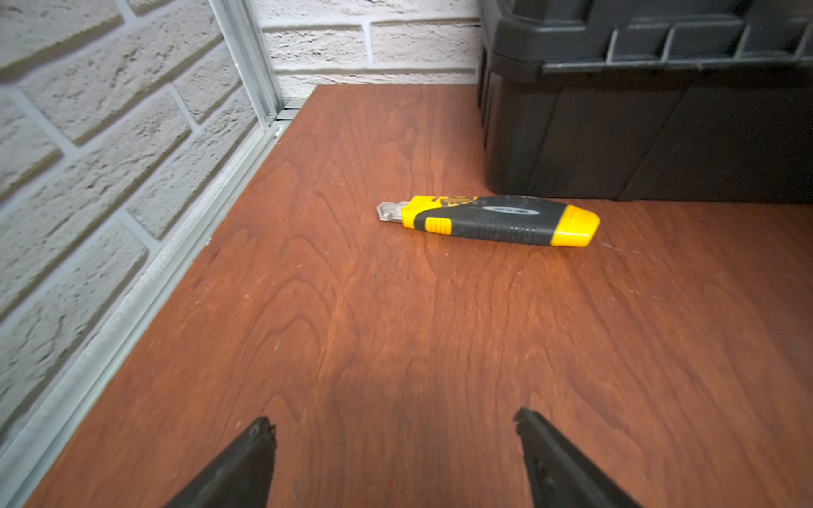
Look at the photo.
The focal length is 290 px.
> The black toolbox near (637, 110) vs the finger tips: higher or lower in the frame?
Higher
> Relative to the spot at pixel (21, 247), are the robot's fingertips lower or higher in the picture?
Lower
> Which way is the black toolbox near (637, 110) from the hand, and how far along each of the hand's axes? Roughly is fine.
Right: 142 millimetres, then up: 87 millimetres, then forward: 127 millimetres
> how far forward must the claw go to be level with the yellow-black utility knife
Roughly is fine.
130 millimetres
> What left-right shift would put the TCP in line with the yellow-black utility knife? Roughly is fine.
Right: 63 millimetres
